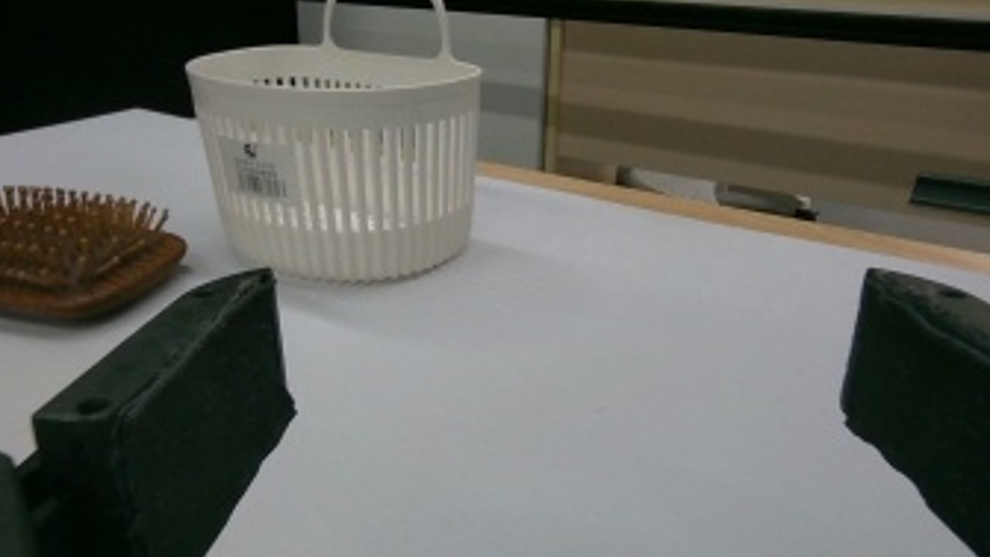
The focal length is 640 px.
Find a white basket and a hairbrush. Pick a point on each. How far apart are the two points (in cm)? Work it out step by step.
White basket: at (340, 128), depth ≈ 29.3 cm
Hairbrush: at (45, 251), depth ≈ 29.6 cm
Offset in the image plane ≈ 15.0 cm
Depth offset = 29.6 - 29.3 = 0.3 cm
Distance = sqrt(offset in the image plane^2 + depth offset^2) = sqrt(15.0^2 + 0.3^2) = 15.0 cm
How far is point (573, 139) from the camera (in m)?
1.573
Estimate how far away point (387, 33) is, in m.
1.645
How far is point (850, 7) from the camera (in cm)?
113.9
